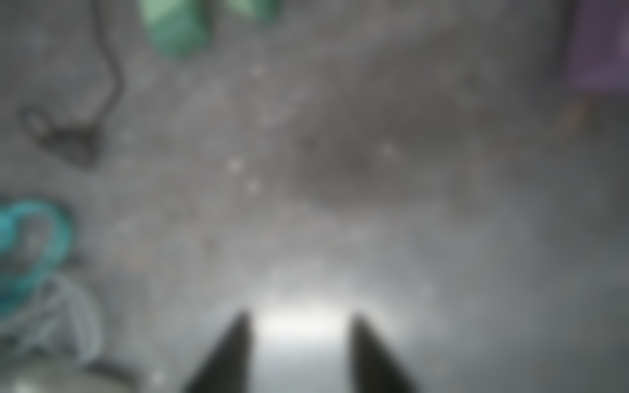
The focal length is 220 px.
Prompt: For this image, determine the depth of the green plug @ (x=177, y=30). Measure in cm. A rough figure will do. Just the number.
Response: 17

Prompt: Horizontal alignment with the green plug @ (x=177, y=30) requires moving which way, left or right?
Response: left

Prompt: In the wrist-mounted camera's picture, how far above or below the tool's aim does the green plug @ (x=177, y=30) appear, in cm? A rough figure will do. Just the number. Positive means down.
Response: -12

